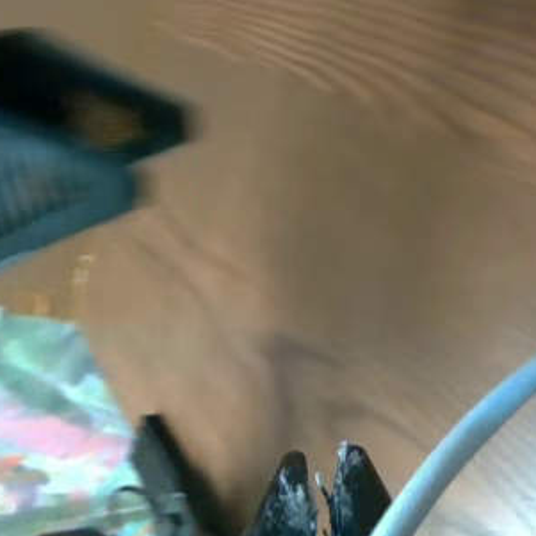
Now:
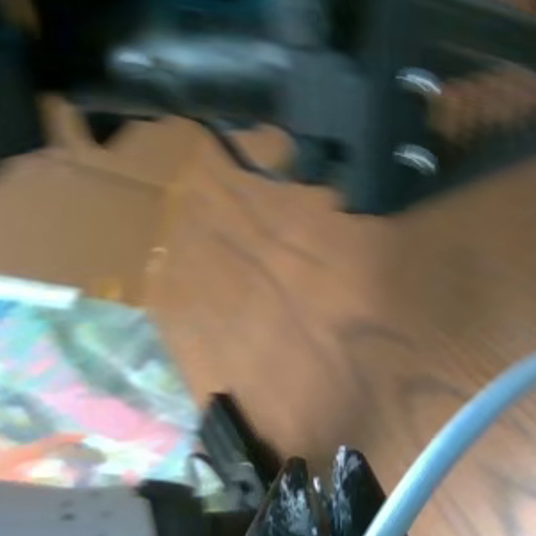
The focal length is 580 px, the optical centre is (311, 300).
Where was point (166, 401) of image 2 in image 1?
[109, 414]
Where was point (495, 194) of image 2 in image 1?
[412, 202]
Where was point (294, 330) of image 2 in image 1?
[220, 347]
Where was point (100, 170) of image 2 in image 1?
hidden
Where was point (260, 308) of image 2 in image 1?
[186, 324]
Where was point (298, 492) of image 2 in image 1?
on the gripper
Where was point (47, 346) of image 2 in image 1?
out of view
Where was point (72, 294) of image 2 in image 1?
out of view
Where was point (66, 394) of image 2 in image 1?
out of view
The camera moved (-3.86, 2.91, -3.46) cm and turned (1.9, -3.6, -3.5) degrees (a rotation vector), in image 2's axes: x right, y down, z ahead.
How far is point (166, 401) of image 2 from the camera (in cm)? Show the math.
Same point in image 1: (109, 414)
Lens distortion: small
With the camera's turn undone = (109, 414) rotated by (-1.9, 3.6, 3.5) degrees = (141, 420)
Disparity in x = 141 − 166 = -25 px
Pixels from centre = 141 − 311 = -170 px
Depth = (focal length × move right − pixels from centre × move ahead) ÷ disparity = (580 × (-3.86) − (-170) × (-3.46)) ÷ (-25) = (-2238.8 − 588.2) ÷ (-25) = -2827 ÷ (-25) = 113.1 cm
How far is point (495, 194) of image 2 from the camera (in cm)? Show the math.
Same point in image 1: (412, 202)
Lens distortion: small
With the camera's turn undone = (412, 202) rotated by (-1.9, 3.6, 3.5) degrees = (455, 228)
Disparity in x = 455 − 495 = -40 px
Pixels from centre = 455 − 311 = 144 px
Depth = (focal length × move right − pixels from centre × move ahead) ÷ disparity = (580 × (-3.86) − 144 × (-3.46)) ÷ (-40) = (-2238.8 − (-498.24)) ÷ (-40) = -1740.56 ÷ (-40) = 43.5 cm
